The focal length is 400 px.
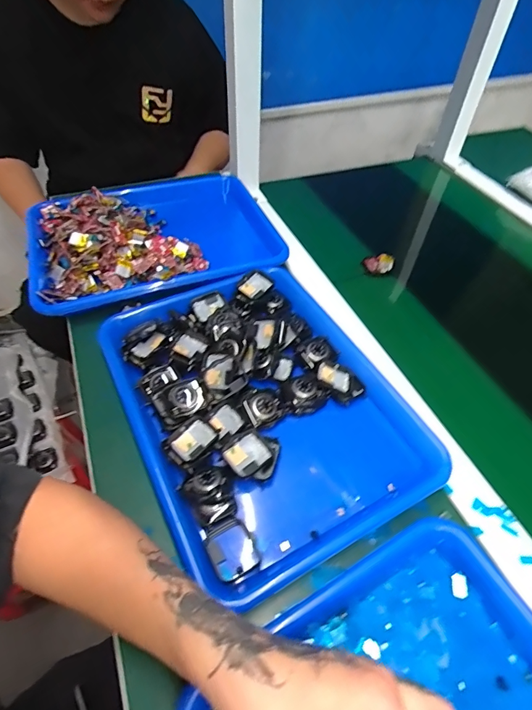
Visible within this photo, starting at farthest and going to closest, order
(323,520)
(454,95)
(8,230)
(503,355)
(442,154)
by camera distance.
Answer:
(8,230) → (503,355) → (442,154) → (454,95) → (323,520)

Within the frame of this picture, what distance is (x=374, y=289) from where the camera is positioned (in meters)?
0.96

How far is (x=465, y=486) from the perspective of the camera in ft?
1.24

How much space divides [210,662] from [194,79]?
40.08 inches

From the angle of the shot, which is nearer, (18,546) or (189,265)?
(18,546)

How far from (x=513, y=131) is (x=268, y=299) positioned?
0.81 m

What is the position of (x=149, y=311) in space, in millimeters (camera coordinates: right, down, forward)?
(-139, -52, 474)

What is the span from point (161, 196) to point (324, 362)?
406mm

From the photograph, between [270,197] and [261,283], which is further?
[270,197]

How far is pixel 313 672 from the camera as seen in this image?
0.664 feet

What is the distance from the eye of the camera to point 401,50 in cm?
109.1

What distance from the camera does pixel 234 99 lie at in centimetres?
58.5

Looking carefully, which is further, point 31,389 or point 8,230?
point 8,230

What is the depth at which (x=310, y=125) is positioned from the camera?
128.7 cm

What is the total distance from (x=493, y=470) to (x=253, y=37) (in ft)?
3.25

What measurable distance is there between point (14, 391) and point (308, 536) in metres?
0.66

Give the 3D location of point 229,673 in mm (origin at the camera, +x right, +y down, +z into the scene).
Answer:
(-18, 162, 204)

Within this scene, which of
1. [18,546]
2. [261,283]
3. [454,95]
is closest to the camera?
[18,546]

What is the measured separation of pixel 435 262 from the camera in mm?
937

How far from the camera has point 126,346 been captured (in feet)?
1.46

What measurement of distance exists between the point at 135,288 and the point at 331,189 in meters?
0.49

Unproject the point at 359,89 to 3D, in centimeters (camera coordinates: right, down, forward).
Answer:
(27.7, -78.6, 118.5)

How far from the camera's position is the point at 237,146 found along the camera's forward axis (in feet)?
2.06
